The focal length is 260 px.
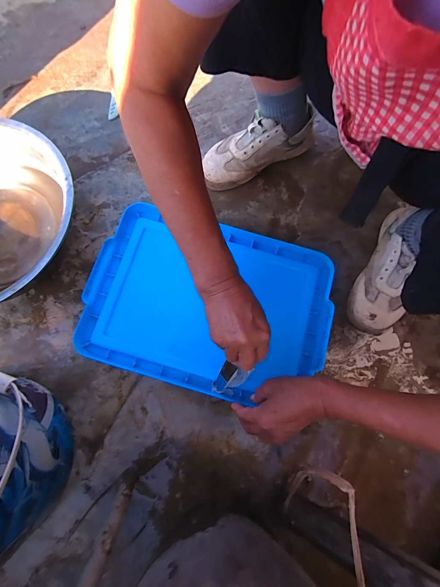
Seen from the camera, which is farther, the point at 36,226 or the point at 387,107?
the point at 36,226

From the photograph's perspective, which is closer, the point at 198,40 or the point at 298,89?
the point at 198,40

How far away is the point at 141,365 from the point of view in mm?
432

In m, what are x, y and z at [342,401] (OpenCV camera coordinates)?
(0.140, 0.125, 0.301)

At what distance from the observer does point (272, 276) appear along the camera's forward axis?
499 mm

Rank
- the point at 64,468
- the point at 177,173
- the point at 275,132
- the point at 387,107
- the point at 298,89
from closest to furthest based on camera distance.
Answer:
the point at 387,107, the point at 177,173, the point at 64,468, the point at 298,89, the point at 275,132

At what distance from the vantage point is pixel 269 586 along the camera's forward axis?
0.208m

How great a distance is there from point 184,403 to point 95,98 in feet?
2.198

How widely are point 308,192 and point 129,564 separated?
0.708 metres

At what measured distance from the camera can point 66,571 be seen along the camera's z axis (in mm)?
363

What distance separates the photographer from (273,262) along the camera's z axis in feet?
1.640

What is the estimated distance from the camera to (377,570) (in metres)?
0.259

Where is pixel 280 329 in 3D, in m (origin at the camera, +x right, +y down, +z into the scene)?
(0.109, 0.067, 0.474)

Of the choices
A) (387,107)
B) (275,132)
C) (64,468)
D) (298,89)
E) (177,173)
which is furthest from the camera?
(275,132)

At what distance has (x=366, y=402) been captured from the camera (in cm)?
29.0

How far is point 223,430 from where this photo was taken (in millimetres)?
426

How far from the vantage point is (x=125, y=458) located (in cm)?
41.0

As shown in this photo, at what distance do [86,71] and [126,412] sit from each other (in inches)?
28.76

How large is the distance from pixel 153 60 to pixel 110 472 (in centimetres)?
52.6

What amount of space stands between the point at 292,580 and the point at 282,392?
0.169 meters

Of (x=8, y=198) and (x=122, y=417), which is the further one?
(x=8, y=198)

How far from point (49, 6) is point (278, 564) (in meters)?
1.121

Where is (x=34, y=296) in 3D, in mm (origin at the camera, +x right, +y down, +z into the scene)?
(-344, 5, 468)
